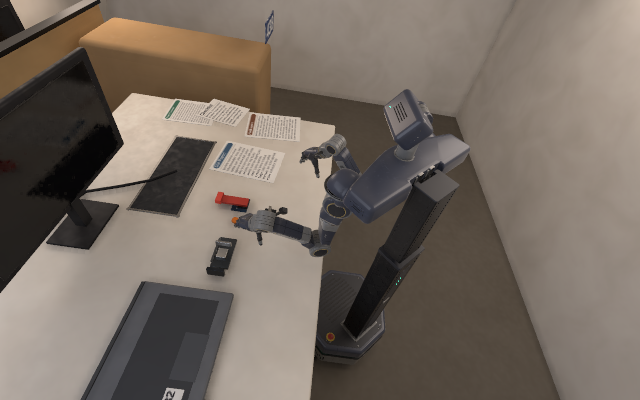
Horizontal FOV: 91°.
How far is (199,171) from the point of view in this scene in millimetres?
1777

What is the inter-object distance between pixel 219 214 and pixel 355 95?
9.469 ft

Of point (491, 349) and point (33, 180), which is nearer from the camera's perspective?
point (33, 180)

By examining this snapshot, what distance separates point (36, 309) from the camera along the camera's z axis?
3.915 ft

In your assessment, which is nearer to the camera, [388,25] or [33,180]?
[33,180]

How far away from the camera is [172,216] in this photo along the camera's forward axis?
1556 mm

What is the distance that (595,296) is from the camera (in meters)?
1.808

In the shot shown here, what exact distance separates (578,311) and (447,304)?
743 mm

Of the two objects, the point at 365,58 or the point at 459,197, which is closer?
the point at 459,197

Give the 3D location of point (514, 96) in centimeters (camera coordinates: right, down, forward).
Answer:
(176.9, -94.1, 286.4)

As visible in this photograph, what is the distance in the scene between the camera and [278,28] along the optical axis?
3.447m

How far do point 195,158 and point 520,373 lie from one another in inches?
95.32

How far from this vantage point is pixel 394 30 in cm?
336.2

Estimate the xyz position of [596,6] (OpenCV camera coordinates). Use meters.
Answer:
(1.853, -1.296, 2.110)

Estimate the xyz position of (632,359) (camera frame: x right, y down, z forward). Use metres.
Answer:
(1.555, 0.794, 1.567)

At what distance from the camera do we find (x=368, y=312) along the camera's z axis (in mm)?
1516

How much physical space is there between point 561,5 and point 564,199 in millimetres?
1551

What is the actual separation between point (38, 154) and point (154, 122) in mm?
947

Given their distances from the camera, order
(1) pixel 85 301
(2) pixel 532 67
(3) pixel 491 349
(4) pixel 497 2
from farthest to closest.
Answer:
(4) pixel 497 2, (2) pixel 532 67, (3) pixel 491 349, (1) pixel 85 301

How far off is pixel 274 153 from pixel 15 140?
117.7 centimetres

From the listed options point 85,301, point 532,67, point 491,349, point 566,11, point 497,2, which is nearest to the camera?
point 85,301

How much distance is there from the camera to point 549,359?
2.056m

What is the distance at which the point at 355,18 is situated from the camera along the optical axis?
3310 mm
